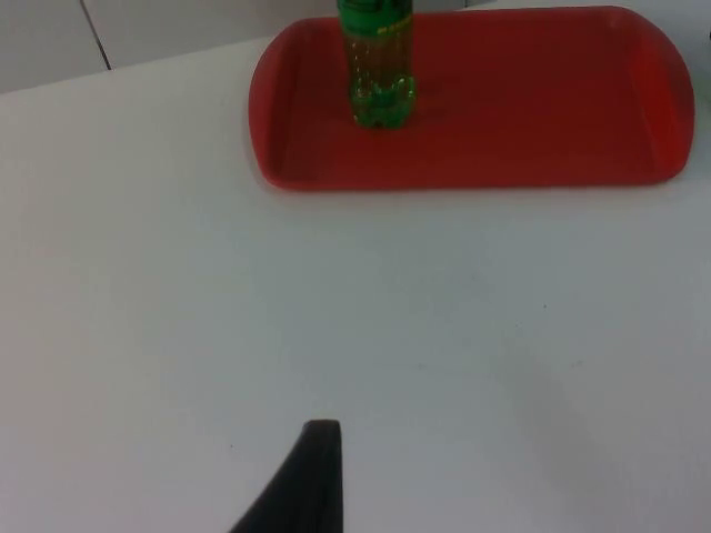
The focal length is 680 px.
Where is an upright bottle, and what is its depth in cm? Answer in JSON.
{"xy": [378, 68], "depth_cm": 56.8}
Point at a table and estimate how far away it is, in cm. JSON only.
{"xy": [167, 277], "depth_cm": 52.8}
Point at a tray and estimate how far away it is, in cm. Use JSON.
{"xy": [533, 143], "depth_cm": 58.6}
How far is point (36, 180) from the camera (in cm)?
61.3
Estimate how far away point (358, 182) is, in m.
0.571
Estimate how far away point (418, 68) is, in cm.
67.1
